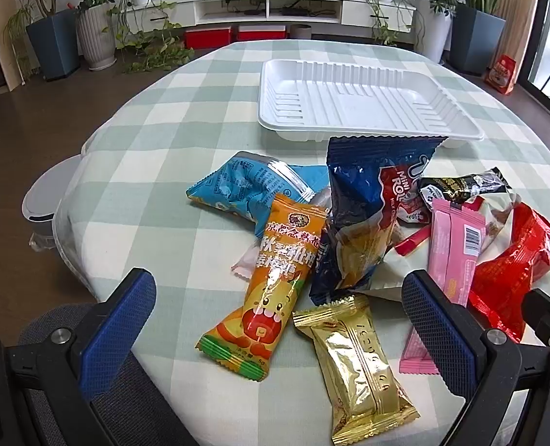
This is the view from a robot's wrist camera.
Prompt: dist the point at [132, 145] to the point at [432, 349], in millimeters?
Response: Roughly 350 mm.

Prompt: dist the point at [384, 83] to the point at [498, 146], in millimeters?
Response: Roughly 209 mm.

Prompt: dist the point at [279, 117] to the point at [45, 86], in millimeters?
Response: Roughly 2474 mm.

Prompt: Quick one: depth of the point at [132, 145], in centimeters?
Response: Roughly 31.9 cm.

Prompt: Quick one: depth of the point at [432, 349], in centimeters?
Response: Roughly 8.1 cm.

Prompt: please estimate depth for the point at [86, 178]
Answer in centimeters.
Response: Roughly 28.6 cm.

